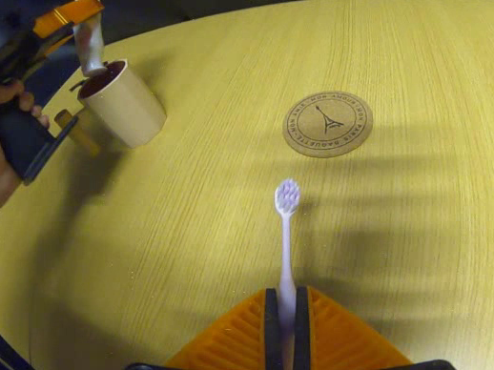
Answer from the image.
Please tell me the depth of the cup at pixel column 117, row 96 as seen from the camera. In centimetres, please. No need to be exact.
31
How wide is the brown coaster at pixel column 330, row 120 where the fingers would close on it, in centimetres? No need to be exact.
9
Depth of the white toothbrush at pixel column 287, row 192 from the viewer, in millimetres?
196
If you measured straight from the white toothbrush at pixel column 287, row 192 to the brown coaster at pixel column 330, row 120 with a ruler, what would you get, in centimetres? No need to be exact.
15
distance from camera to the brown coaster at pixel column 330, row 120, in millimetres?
313
